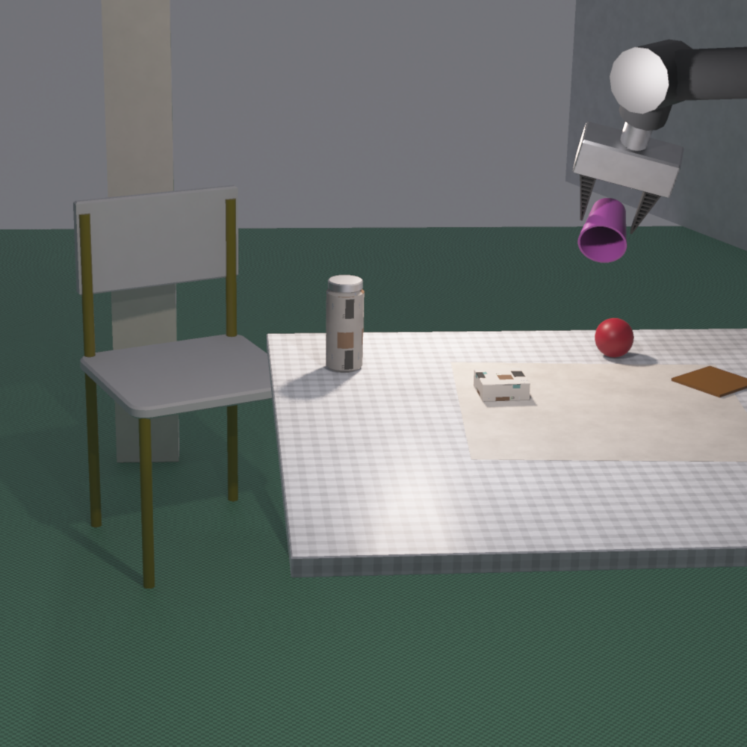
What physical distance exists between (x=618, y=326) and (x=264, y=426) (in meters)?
2.29

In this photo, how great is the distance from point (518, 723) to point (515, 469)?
122.0 centimetres

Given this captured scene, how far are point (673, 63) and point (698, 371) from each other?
2.116 feet

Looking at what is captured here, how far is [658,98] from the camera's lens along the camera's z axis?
2.36 meters

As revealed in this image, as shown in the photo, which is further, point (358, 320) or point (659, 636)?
point (659, 636)

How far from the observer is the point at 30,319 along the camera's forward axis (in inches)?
234.11

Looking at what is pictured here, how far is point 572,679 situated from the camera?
3.68m

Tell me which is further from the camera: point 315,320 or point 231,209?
point 315,320

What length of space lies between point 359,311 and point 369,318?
10.675 ft

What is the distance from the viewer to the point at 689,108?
282.59 inches

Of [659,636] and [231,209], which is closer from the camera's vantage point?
[659,636]

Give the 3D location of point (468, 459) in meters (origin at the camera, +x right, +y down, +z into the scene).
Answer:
(0.138, 0.124, 2.470)

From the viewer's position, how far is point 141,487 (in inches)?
155.74

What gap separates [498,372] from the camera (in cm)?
273.8

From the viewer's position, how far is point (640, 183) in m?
2.51

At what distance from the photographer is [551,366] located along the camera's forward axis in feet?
9.37

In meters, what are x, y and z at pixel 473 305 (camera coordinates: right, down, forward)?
(0.362, -0.246, 6.195)
